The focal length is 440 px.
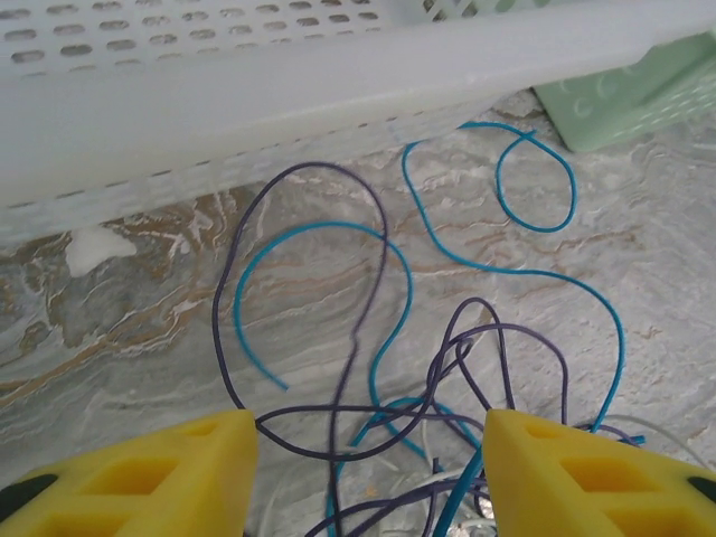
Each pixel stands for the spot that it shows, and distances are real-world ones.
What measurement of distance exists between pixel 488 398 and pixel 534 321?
0.136ft

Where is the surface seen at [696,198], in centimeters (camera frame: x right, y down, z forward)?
(18.7, -4.0, 24.4)

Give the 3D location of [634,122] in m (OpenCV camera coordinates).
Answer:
(0.124, -0.067, 0.199)

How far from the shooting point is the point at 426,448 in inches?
6.32

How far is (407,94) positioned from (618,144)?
0.706ft

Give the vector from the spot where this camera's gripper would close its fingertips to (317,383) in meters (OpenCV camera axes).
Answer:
(-0.018, 0.006, 0.065)

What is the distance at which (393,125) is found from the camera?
15.3 cm

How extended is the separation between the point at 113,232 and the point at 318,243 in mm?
73

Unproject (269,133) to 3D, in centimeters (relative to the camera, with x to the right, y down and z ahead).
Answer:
(-1.4, -2.1, 6.7)

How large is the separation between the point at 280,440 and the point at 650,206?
0.220 meters

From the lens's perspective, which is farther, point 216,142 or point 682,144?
point 682,144

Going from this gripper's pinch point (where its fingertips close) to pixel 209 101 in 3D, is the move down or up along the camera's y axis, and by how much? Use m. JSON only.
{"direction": "up", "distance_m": 0.059}

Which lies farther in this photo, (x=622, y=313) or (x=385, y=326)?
(x=622, y=313)

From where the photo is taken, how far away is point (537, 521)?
67mm

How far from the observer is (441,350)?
0.572 feet

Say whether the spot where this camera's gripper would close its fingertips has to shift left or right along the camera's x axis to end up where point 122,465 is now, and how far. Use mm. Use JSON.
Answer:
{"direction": "left", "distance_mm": 40}

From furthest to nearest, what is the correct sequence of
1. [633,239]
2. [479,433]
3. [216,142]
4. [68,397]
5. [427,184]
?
[633,239]
[427,184]
[479,433]
[68,397]
[216,142]

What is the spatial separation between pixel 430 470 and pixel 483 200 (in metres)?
0.118

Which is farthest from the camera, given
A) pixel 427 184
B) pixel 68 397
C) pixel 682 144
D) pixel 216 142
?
pixel 682 144

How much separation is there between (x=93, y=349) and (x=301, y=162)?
0.097 m

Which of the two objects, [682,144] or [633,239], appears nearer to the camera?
[633,239]

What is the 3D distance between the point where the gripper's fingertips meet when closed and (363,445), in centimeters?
6.8

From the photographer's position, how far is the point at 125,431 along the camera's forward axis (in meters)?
0.137

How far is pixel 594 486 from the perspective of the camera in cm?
7.2

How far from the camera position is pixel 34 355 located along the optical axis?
0.448 ft

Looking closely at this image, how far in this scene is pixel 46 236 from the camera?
0.147m

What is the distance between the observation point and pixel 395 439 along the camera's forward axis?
0.520 ft
